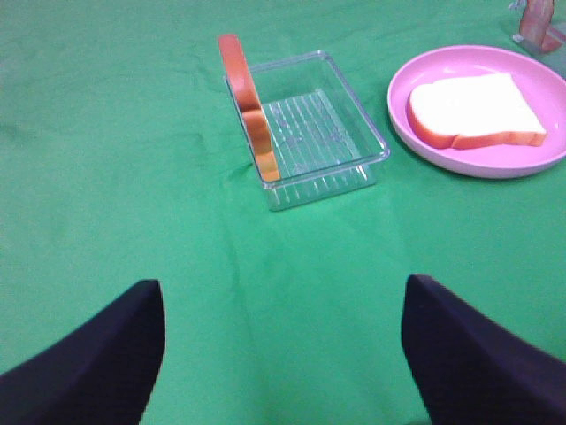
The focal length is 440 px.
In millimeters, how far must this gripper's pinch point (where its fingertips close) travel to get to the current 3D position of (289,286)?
282

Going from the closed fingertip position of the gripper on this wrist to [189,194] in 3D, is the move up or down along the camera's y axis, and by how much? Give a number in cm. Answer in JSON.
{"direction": "up", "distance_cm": 3.0}

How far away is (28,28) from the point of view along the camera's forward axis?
71.5cm

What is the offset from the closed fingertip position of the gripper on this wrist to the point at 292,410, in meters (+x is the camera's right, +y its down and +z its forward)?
(0.008, 0.132, 0.211)

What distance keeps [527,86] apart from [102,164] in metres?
0.52

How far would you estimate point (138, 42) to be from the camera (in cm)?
67.3

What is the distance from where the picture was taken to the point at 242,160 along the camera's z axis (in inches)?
19.75

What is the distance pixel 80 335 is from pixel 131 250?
363 millimetres

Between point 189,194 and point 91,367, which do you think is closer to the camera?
point 91,367

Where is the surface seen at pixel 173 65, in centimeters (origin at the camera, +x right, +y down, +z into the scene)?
(-15.4, -18.2, 62.7)

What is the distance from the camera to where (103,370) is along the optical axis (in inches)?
3.26

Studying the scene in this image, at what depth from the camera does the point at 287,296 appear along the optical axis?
0.39 meters

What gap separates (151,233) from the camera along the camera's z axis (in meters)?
0.44

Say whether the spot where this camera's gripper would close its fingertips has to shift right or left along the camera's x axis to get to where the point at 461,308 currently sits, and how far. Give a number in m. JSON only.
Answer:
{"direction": "right", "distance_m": 0.040}

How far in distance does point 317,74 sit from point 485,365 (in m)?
0.52

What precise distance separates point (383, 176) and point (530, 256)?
156mm

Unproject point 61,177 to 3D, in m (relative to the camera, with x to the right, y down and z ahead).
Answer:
(-0.250, -0.018, 0.501)

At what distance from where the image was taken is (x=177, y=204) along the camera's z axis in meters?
0.47

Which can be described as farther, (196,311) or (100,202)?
(100,202)

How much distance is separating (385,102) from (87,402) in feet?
1.72

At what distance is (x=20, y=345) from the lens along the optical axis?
37.7 cm

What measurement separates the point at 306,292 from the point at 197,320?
0.323 feet

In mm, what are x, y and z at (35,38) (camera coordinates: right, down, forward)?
(-387, -244, 695)

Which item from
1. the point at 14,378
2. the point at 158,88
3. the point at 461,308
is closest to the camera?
the point at 14,378

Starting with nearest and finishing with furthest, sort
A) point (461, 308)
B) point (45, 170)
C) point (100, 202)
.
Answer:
1. point (461, 308)
2. point (100, 202)
3. point (45, 170)

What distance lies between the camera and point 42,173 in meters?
0.51
